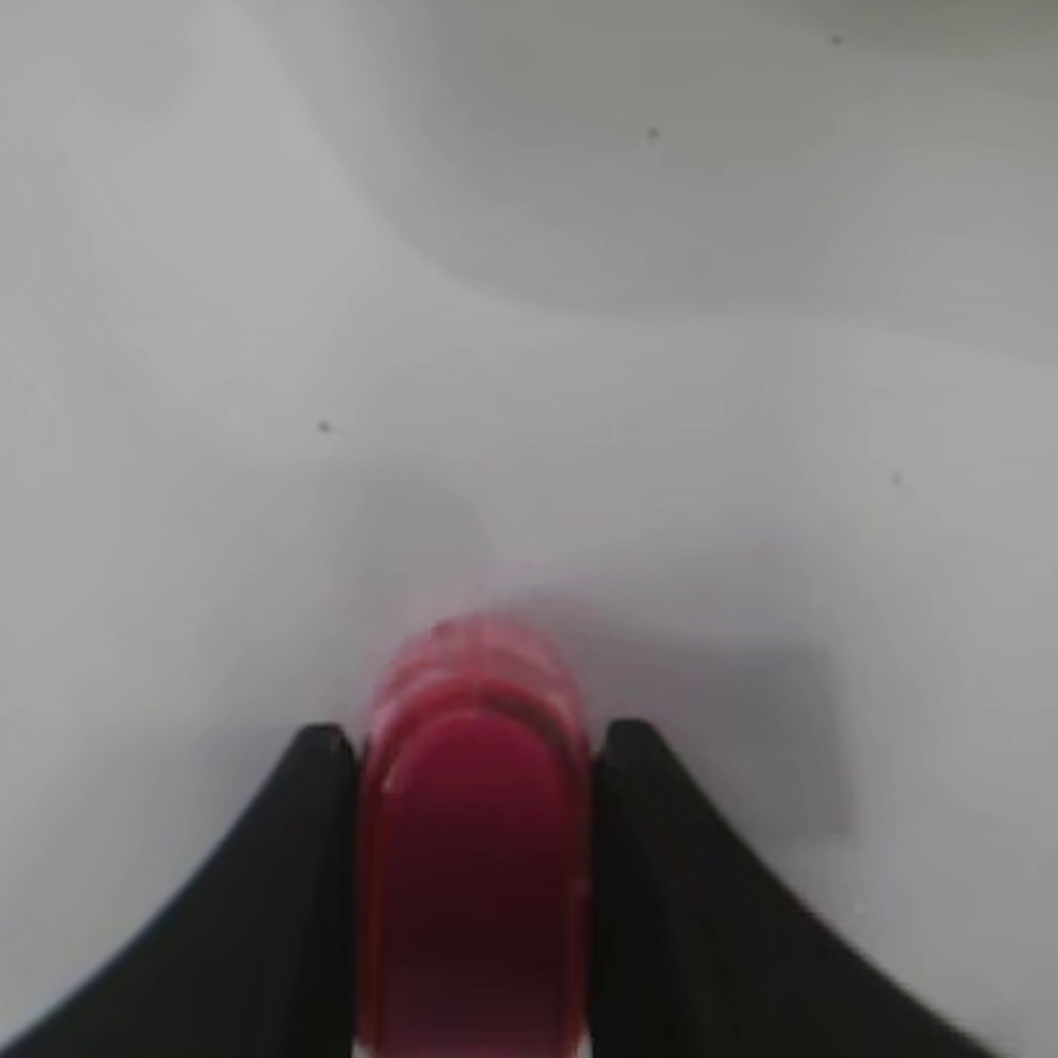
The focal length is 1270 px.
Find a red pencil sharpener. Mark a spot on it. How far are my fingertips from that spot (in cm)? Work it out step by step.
Where the fingertips would meet: at (465, 760), depth ≈ 12.1 cm
Red pencil sharpener: at (474, 921), depth ≈ 10.4 cm
Ahead = object depth - fingertip depth = 10.4 - 12.1 = -1.7 cm
Right of the fingertips ≈ 0.1 cm
Down from the fingertips ≈ 0.9 cm
Total distance = sqrt(ahead^2 + right^2 + down^2) = sqrt((-1.7)^2 + 0.1^2 + 0.9^2) = 1.9 cm
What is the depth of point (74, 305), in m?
0.133
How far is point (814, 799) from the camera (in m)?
0.133
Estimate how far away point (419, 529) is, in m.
0.133
